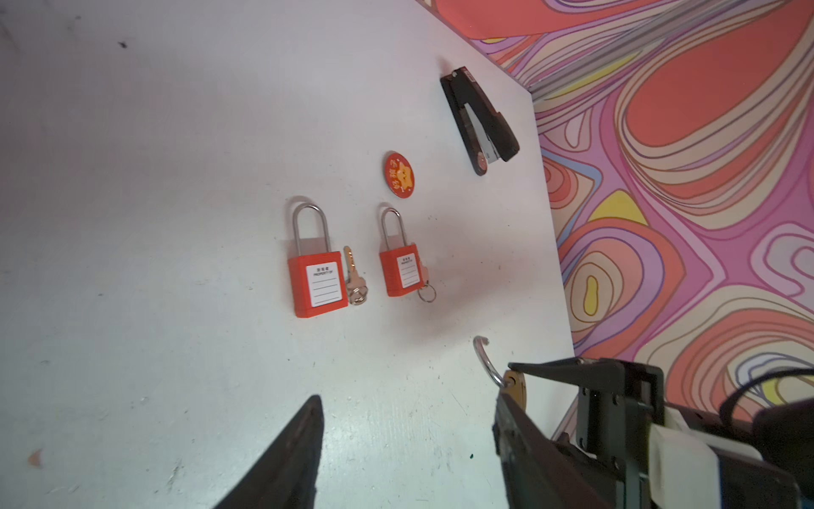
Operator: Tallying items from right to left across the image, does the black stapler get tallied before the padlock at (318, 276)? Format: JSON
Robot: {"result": "yes"}
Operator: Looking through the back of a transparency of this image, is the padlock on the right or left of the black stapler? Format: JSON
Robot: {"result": "right"}
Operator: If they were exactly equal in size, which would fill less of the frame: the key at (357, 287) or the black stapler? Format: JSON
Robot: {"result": "the black stapler"}
